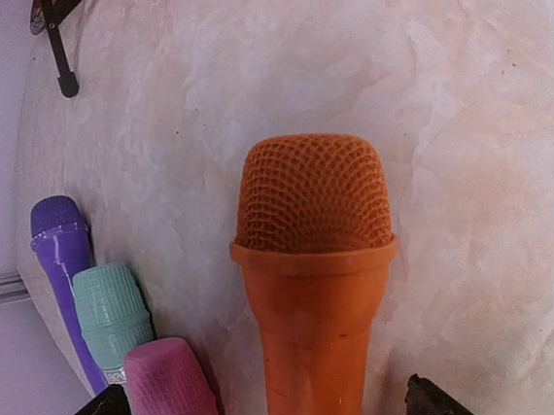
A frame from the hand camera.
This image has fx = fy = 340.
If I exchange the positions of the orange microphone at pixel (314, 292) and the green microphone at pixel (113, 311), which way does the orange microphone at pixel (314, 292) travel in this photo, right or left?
Left

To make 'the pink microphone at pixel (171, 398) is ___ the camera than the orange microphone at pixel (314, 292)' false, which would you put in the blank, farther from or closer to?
Closer to

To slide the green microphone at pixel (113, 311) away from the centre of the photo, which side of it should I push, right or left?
Right

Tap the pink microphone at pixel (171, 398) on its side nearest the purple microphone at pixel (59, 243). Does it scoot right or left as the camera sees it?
Right

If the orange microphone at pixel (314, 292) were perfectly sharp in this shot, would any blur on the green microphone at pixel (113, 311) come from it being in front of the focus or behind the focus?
Behind the focus

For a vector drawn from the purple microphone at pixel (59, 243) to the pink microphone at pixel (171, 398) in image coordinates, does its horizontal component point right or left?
Right

